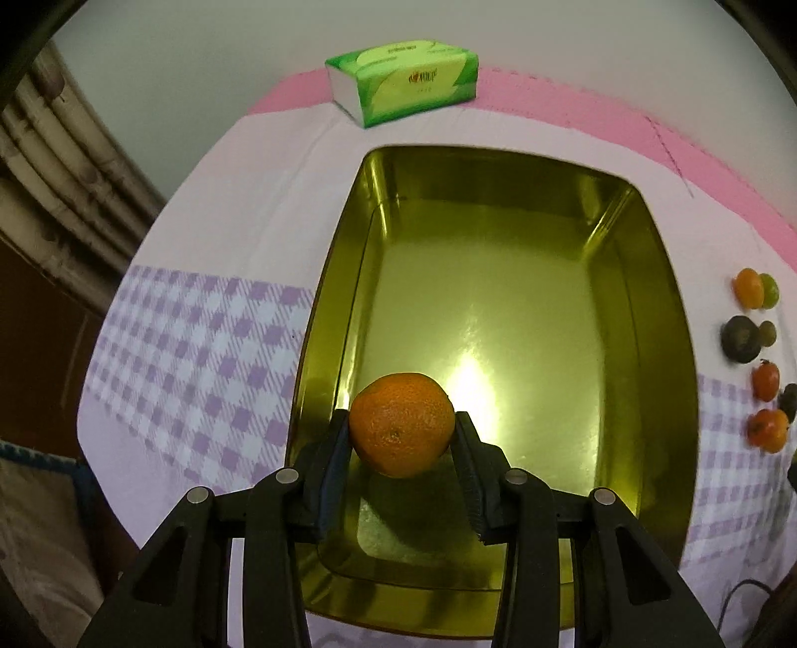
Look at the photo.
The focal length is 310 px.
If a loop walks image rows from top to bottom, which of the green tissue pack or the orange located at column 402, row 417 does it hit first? The green tissue pack.
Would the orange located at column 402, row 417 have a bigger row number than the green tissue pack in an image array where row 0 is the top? Yes.
